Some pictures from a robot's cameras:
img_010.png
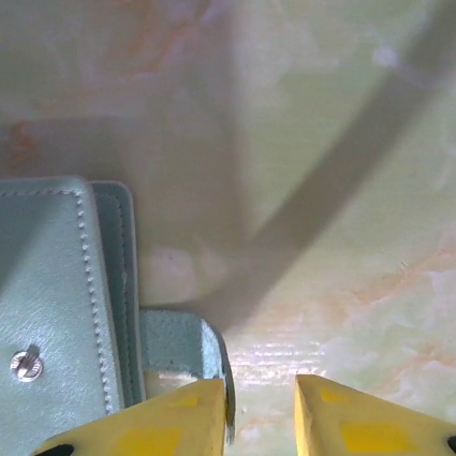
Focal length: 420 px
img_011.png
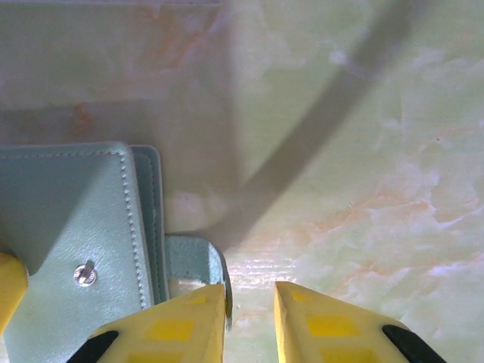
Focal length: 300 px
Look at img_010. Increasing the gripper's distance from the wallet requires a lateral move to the right.
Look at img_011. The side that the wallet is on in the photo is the left.
